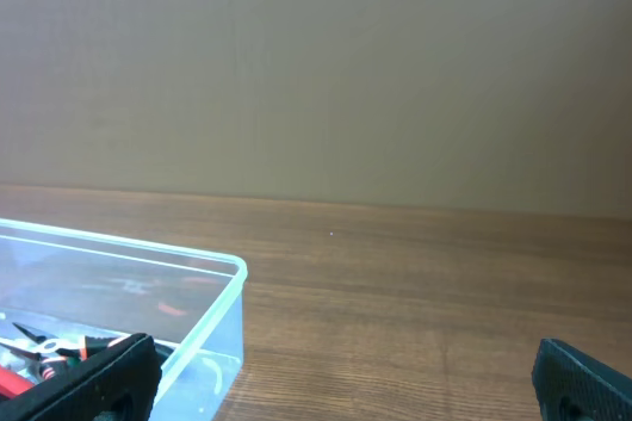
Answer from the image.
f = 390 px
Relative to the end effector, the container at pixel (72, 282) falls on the left.
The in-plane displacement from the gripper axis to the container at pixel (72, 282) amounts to 25.4 centimetres left and 13.3 centimetres down.
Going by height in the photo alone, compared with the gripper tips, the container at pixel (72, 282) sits higher.
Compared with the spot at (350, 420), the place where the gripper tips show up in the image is higher.
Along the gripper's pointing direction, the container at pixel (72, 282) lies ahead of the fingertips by 22.2 centimetres.
